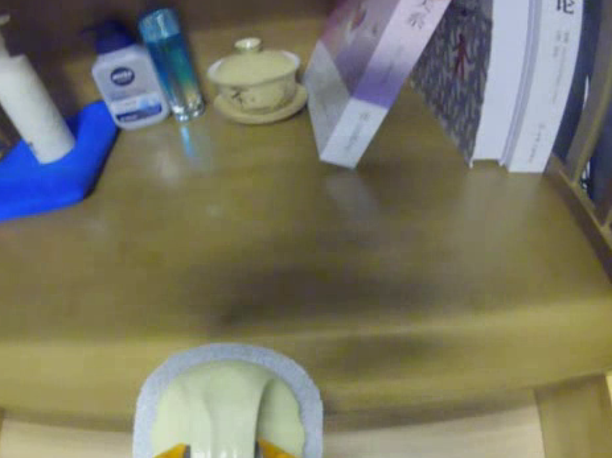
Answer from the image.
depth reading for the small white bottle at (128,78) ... 36.6 cm.
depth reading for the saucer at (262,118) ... 38.9 cm.
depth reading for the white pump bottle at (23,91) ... 31.5 cm.
